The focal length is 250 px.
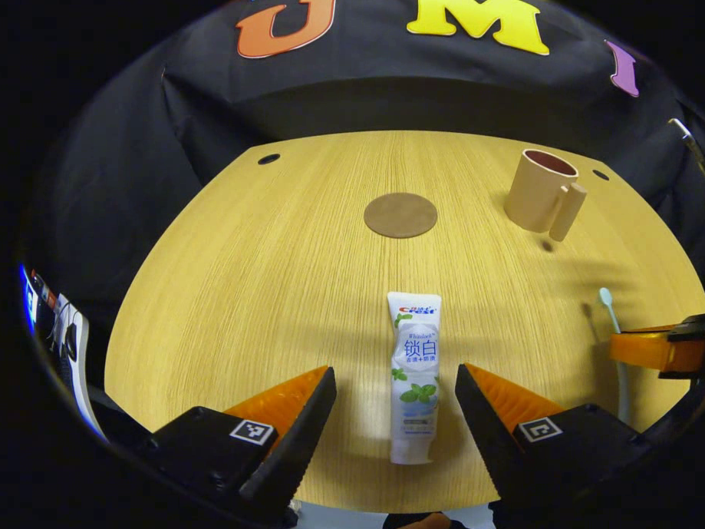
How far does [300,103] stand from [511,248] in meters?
0.53

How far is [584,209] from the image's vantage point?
0.803ft

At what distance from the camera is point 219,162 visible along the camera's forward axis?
564 millimetres

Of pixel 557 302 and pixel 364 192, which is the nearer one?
pixel 557 302

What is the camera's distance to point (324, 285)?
21.6cm

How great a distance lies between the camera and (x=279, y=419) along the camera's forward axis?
85 mm

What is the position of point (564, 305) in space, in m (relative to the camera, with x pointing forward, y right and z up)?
(0.163, 0.195, -0.043)

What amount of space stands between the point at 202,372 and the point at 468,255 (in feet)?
0.91

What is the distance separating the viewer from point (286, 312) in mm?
204

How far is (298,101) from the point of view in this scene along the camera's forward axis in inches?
16.62

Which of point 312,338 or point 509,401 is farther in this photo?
point 312,338

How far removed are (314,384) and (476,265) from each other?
0.568ft

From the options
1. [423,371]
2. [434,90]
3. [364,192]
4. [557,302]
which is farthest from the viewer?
[434,90]

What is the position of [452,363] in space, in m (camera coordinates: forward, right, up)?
(0.153, 0.070, -0.082)

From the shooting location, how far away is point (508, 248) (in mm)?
207

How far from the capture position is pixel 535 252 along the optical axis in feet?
0.66

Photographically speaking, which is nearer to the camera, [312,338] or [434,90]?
[312,338]

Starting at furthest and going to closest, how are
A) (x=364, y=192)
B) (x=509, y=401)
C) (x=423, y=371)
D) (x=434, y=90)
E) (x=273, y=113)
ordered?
(x=273, y=113)
(x=434, y=90)
(x=364, y=192)
(x=423, y=371)
(x=509, y=401)

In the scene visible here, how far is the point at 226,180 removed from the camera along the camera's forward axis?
393 mm

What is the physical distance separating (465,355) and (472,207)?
0.19 m

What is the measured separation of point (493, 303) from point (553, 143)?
601 millimetres

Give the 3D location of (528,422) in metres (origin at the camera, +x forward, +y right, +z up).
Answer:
(0.054, 0.062, -0.067)

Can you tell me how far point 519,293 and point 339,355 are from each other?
0.541ft
